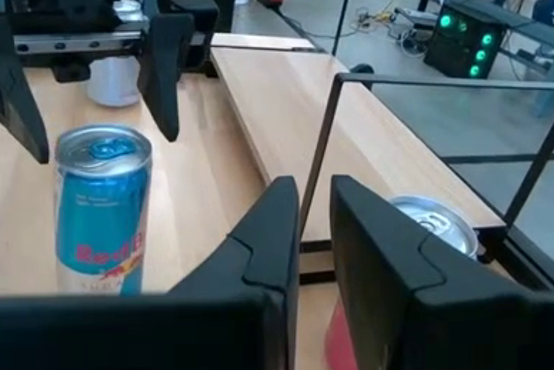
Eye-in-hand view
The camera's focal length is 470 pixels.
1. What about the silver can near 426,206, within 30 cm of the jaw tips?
Yes
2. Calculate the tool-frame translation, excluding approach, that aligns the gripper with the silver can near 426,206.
8.4 cm to the right / 8.8 cm down
